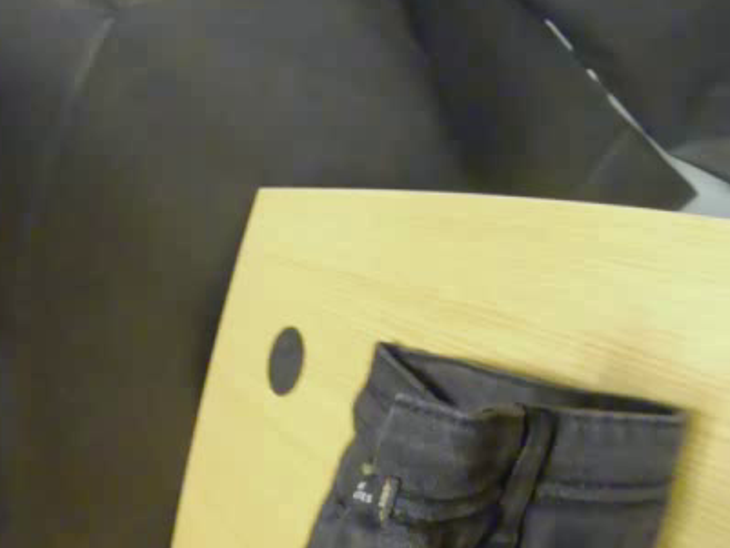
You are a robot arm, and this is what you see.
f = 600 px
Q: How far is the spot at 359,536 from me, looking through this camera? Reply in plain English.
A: The spot at 359,536 has a depth from the camera of 12.5 cm.
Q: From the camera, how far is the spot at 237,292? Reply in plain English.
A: From the viewpoint of this photo, the spot at 237,292 is 53.1 cm away.
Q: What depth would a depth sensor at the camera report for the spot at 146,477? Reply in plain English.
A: As far as I can tell, the spot at 146,477 is 49.8 cm from the camera.
